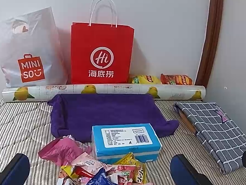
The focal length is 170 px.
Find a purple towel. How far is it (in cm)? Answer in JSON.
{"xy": [109, 114], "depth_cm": 56.5}
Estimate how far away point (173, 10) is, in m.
0.643
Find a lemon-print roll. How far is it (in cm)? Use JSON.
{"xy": [103, 91], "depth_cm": 61.3}
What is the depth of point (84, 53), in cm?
58.3
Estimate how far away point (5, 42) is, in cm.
49.0
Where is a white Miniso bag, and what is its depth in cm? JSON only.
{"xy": [29, 50], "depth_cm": 51.4}
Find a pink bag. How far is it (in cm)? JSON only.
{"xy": [62, 149], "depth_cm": 34.6}
